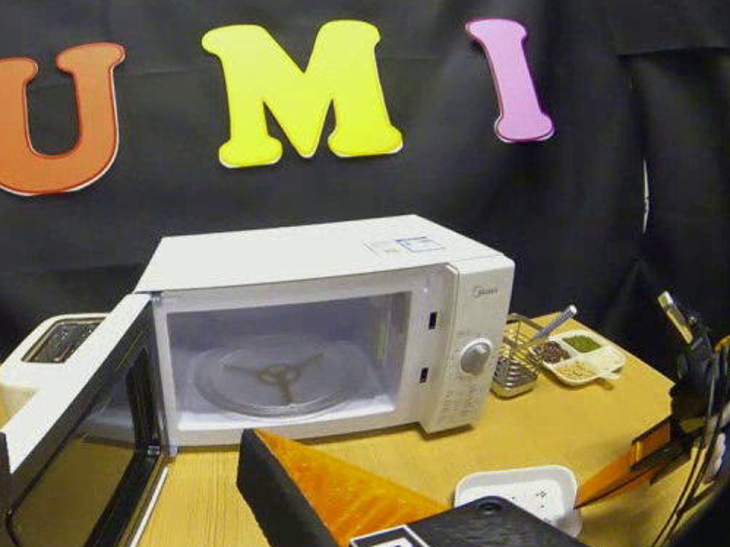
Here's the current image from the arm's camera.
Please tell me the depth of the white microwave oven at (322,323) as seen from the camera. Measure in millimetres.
The white microwave oven at (322,323) sits about 659 millimetres away.

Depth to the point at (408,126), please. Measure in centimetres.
Somewhere near 83.1 centimetres.

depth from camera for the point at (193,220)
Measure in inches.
Close to 28.6 inches.

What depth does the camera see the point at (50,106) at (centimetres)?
That's 58.3 centimetres.

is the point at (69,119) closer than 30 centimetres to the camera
No

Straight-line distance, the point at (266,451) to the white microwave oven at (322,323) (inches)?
Approximately 20.7 inches.

